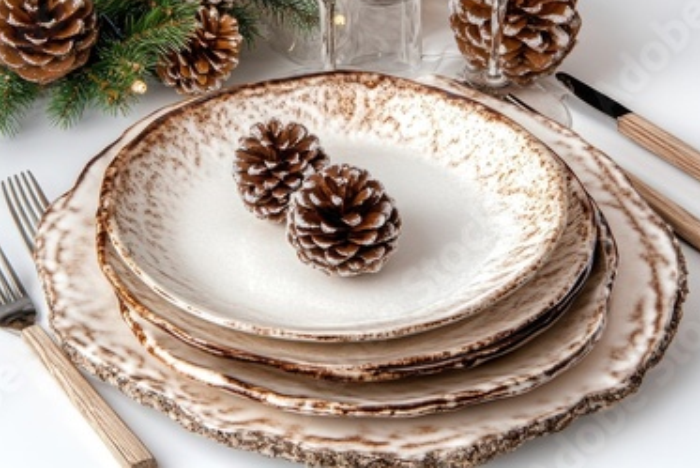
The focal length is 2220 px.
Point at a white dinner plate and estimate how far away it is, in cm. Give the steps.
Position in the image: (357, 124)
Edges: (98, 215), (563, 203)
Span in the image = sqrt((563 - 98)**2 + (215 - 203)**2) = 465 px
Real span ~ 22.4 cm
Depth = focal length * real span / span in the image = 2220 * 22.4 / 465 = 106.9 cm
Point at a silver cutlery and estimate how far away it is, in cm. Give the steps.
Position in the image: (25, 203)
Edges: (19, 173), (32, 250)
Span in the image = sqrt((32 - 19)**2 + (250 - 173)**2) = 78 px
Real span ~ 4.0 cm
Depth = focal length * real span / span in the image = 2220 * 4.0 / 78 = 113.8 cm
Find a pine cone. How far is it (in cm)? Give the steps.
Position in the image: (520, 31)
Edges: (453, 31), (580, 25)
Span in the image = sqrt((580 - 453)**2 + (31 - 25)**2) = 127 px
Real span ~ 7.1 cm
Depth = focal length * real span / span in the image = 2220 * 7.1 / 127 = 124.1 cm
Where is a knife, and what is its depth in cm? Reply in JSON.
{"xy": [665, 211], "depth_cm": 111.2}
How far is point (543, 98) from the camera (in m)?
1.23
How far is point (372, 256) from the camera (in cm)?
102.2
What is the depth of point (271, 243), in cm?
106.2
